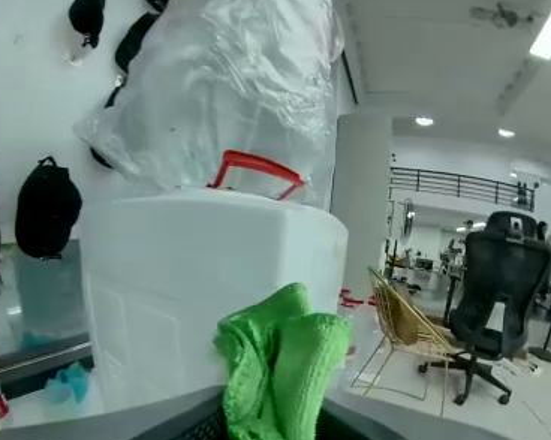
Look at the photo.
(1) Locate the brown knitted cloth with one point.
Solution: No brown knitted cloth in this image.
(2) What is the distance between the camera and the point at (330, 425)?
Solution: Approx. 2 inches.
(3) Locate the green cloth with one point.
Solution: (276, 415)
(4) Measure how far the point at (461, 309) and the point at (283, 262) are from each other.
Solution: Approx. 63 inches.
